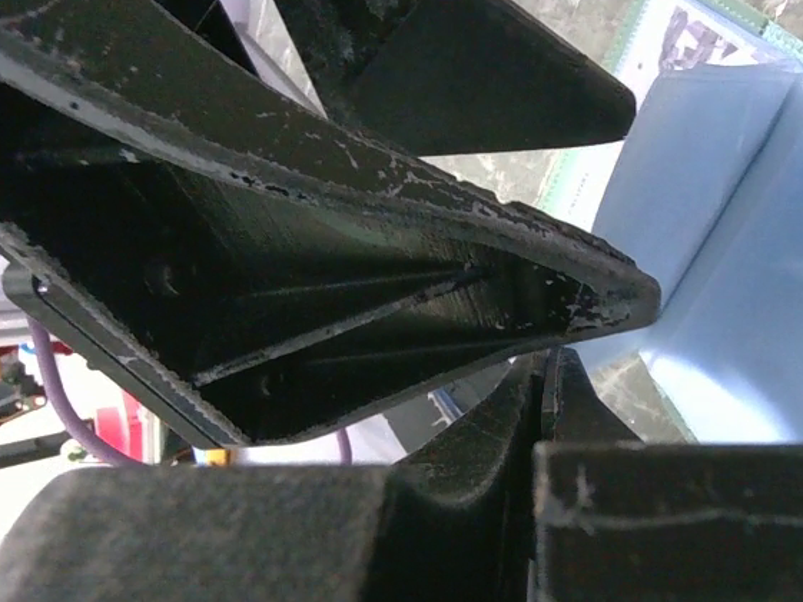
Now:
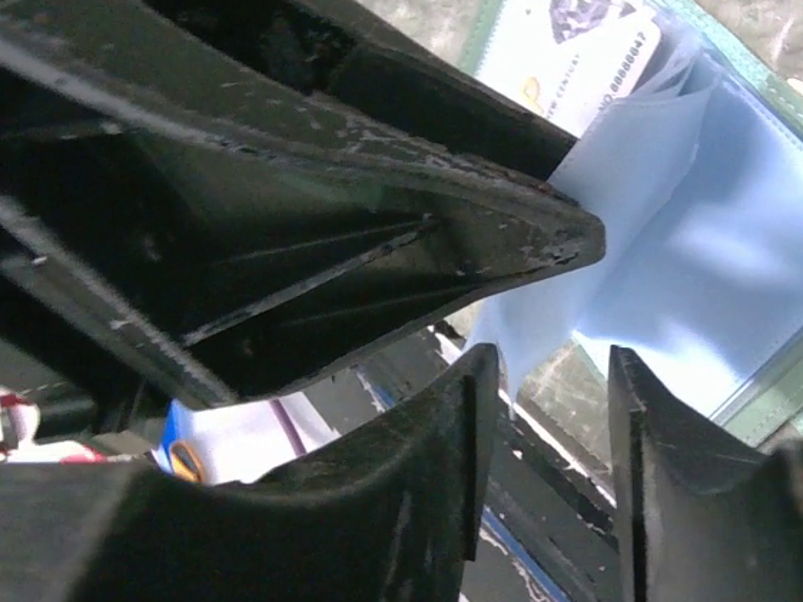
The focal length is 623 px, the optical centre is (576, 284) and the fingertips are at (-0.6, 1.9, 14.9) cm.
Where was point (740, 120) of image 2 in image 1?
out of view
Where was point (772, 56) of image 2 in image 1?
out of view
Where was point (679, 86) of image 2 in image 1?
[772, 110]
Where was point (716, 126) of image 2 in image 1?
out of view
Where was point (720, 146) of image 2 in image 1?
out of view
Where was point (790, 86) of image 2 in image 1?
out of view
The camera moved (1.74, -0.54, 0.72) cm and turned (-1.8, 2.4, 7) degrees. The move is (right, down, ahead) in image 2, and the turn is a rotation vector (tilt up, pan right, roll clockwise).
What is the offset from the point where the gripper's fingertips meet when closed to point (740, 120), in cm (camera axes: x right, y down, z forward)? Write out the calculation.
Same point in image 1: out of view, so can't triangulate
Depth by eye ≈ 15.0 cm
Right of the camera = (x - centre x) · depth / focal length = (740 - 576) · 15.0 / 623 = 3.9 cm
Down from the camera = (y - centre y) · depth / focal length = (120 - 284) · 15.0 / 623 = -3.9 cm
Offset = (right, down, depth) - fingertips = (3.9, -3.9, 15.0) - (-0.6, 1.9, 14.9) = (4.5, -5.8, 0.1) cm
Is that point where the fingertips would close? no
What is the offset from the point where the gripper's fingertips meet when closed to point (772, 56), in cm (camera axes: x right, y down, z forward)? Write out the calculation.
Same point in image 1: out of view, so can't triangulate
Depth by eye ≈ 14.7 cm
Right of the camera = (x - centre x) · depth / focal length = (772 - 576) · 14.7 / 623 = 4.6 cm
Down from the camera = (y - centre y) · depth / focal length = (56 - 284) · 14.7 / 623 = -5.4 cm
Offset = (right, down, depth) - fingertips = (4.6, -5.4, 14.7) - (-0.6, 1.9, 14.9) = (5.2, -7.3, -0.2) cm
Is that point where the fingertips would close? no
